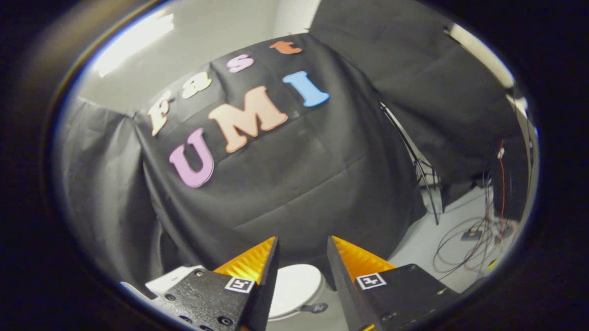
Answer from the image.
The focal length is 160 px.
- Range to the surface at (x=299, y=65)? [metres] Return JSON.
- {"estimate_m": 0.873}
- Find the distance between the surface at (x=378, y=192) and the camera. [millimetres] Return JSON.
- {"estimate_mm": 773}
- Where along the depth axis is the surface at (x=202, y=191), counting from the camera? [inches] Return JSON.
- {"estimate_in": 29.9}
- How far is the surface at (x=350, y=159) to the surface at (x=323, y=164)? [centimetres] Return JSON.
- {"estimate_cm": 14.2}
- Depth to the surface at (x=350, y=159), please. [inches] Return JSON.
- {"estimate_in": 30.4}
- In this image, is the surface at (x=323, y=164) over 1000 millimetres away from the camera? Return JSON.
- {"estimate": false}
